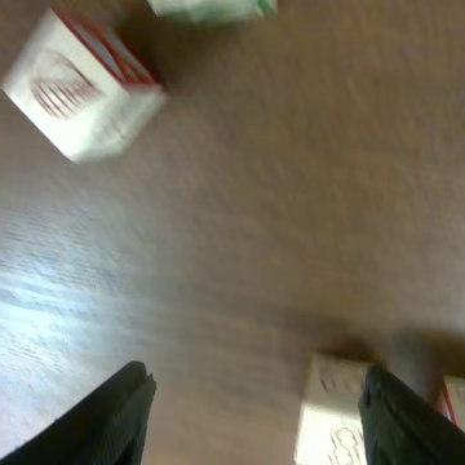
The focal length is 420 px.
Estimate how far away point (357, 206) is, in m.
0.146
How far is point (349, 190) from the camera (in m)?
0.145
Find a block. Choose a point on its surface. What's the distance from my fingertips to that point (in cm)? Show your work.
Where the fingertips would meet: at (252, 385), depth ≈ 9.5 cm
Block: at (80, 85), depth ≈ 12.1 cm
Ahead = object depth - fingertip depth = 12.1 - 9.5 = 2.6 cm
Right of the fingertips ≈ -5.0 cm
Down from the fingertips ≈ -7.7 cm
Total distance = √(ahead² + right² + down²) = √(2.6² + (-5.0)² + (-7.7)²) = 9.5 cm
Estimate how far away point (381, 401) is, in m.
0.081
